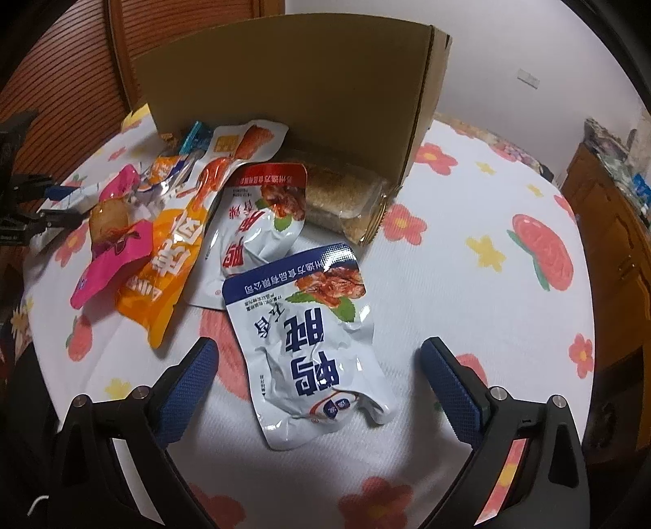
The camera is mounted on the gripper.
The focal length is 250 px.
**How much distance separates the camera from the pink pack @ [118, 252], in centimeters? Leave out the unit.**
11

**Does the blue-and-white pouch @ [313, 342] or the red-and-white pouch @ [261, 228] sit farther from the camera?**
red-and-white pouch

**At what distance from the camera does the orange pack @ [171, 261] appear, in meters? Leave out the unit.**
0.12

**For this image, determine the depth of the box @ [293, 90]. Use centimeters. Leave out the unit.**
14

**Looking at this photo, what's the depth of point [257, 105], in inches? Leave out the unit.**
6

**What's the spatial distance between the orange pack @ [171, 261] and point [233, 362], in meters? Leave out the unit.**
0.06

